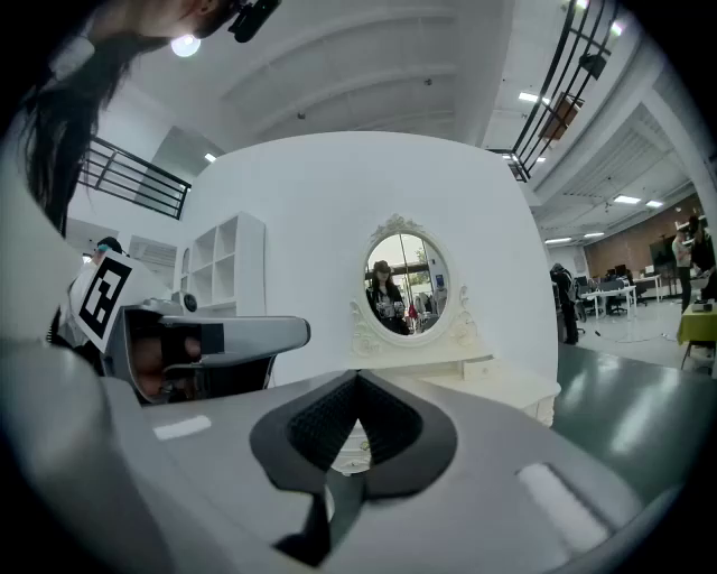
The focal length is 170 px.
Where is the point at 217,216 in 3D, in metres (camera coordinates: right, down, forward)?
(-1.510, -0.739, 1.429)

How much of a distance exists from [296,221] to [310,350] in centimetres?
87.8

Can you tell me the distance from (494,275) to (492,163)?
79.0 centimetres

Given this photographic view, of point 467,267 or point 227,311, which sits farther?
point 227,311

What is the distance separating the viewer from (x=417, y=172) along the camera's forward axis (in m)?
0.910

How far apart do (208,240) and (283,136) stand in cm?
137.0

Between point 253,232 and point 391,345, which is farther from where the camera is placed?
point 253,232

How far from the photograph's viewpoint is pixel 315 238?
41.46 inches

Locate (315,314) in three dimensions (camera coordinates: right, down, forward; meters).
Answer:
(-0.261, 0.174, 0.993)

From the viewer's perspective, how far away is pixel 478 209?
2.616 ft

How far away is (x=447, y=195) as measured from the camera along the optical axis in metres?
0.847

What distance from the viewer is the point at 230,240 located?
109.5 centimetres

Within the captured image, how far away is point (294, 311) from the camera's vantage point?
1042mm

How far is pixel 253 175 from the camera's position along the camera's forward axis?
4.454ft

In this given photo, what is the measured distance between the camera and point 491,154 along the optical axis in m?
0.811

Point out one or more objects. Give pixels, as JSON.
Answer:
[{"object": "mirror", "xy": [406, 286]}]

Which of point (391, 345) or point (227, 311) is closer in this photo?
point (391, 345)

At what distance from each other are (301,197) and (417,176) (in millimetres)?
811
